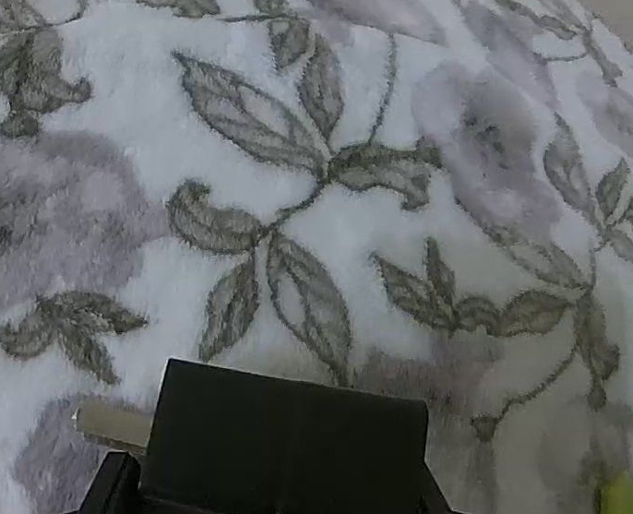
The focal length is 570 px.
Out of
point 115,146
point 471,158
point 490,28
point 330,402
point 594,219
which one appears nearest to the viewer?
point 330,402

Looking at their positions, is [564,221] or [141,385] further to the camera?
[564,221]

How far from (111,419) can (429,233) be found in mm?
114

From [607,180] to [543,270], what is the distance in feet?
0.251

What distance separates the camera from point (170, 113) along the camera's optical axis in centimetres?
16.1

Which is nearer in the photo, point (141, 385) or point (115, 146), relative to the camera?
point (141, 385)

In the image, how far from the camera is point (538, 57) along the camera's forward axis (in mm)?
264

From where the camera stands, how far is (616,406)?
19.4cm

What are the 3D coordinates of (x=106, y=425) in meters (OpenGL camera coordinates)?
(-0.047, -0.038, -0.118)

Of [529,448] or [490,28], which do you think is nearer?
[529,448]

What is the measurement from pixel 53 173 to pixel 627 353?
22.0 centimetres

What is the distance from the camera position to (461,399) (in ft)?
0.538

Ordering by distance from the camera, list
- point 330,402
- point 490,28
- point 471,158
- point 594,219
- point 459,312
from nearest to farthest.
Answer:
point 330,402, point 459,312, point 471,158, point 594,219, point 490,28

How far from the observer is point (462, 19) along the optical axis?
0.247 m

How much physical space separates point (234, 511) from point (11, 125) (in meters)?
0.117

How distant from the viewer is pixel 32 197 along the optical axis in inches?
5.26

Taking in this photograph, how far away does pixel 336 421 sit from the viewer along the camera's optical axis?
108 millimetres

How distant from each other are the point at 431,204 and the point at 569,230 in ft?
0.234

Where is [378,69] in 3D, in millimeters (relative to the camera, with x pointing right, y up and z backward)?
(23, 68, -198)

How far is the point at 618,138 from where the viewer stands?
0.270m

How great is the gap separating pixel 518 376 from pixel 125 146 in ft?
0.464

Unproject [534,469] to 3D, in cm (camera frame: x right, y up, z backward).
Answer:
(7.3, -6.7, -16.6)

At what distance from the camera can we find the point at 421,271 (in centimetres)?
17.6
